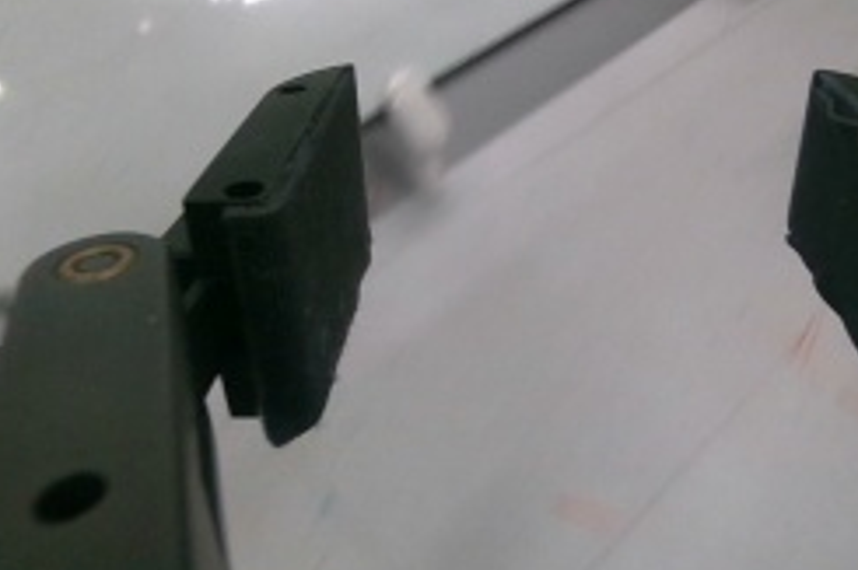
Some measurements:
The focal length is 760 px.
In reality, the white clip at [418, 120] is 1.6 centimetres wide.
